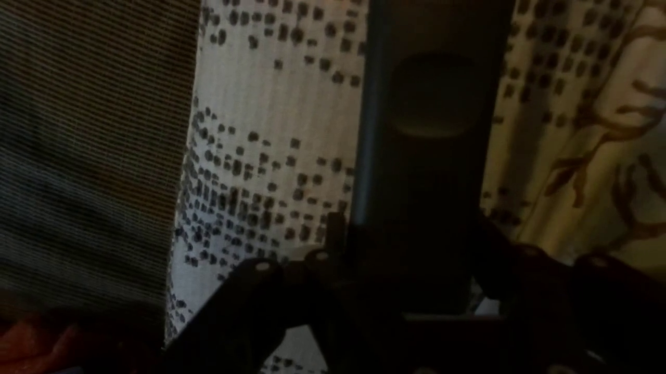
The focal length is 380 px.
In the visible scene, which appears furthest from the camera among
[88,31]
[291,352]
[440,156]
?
[88,31]

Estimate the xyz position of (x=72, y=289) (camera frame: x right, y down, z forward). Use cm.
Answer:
(-28.5, 10.8, 41.3)

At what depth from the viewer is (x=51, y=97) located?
1.141ft

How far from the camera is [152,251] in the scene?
394 millimetres

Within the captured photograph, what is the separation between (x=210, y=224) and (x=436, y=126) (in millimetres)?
130

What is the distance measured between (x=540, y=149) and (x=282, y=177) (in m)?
0.11

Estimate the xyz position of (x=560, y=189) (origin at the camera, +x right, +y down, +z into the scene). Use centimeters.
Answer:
(9.7, 0.0, 16.5)

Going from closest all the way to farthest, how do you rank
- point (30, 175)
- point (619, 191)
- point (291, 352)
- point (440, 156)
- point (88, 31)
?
point (440, 156) < point (619, 191) < point (291, 352) < point (88, 31) < point (30, 175)

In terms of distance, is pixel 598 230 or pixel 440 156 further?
pixel 598 230

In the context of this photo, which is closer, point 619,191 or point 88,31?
point 619,191

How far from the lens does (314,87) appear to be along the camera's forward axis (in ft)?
0.52

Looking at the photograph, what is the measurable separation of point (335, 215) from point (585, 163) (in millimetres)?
106

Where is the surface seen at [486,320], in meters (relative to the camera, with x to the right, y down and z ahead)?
(0.038, 0.033, 0.097)

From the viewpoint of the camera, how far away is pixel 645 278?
0.360 ft

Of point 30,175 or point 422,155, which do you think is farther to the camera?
point 30,175

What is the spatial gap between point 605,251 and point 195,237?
7.72 inches

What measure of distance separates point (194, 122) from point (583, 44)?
0.596 ft

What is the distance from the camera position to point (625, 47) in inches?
5.70

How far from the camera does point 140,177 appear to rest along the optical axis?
0.37 meters

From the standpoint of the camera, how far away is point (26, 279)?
416 mm

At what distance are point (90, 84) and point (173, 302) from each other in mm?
225

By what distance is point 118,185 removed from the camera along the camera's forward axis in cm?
37.0

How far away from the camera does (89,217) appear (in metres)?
0.38
